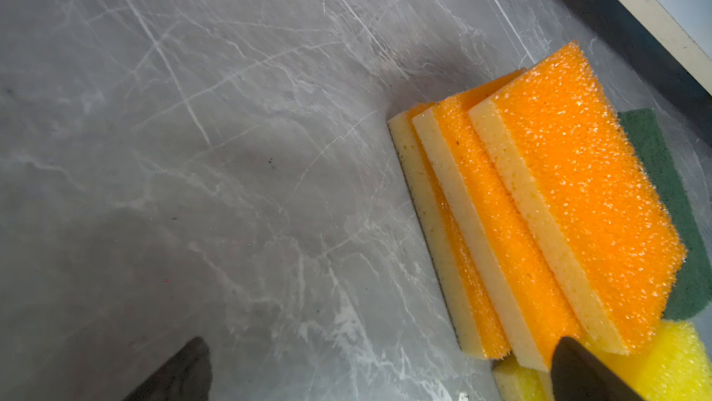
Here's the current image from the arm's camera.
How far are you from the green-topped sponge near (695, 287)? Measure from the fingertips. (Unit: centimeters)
20.6
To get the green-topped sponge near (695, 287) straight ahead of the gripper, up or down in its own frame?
down
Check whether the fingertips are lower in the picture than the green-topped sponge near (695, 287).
yes
